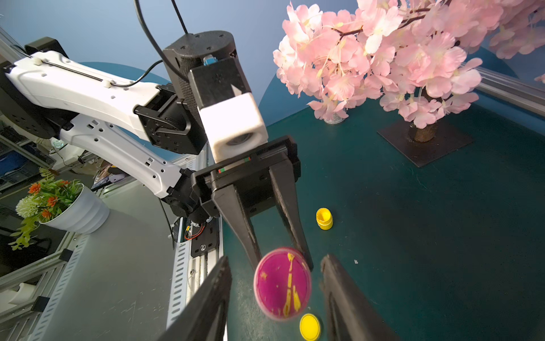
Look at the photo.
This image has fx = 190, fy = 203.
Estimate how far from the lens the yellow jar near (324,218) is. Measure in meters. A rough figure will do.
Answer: 0.41 meters.
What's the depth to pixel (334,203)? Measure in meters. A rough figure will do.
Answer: 0.45 meters.
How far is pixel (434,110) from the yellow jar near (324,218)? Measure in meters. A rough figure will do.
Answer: 0.26 meters.
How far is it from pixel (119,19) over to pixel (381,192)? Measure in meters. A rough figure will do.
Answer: 0.78 meters.
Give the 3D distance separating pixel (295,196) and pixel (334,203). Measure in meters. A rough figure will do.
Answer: 0.32 meters.
